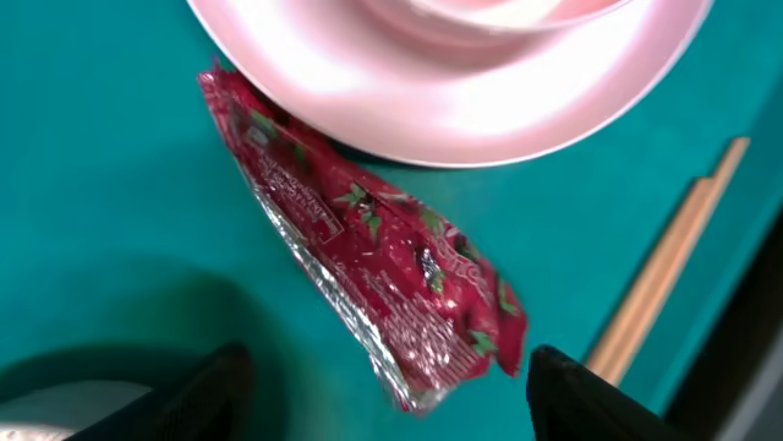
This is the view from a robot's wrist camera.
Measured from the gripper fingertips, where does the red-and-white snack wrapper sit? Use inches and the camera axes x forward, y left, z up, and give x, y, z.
[1.0, 0.1, 0.5]
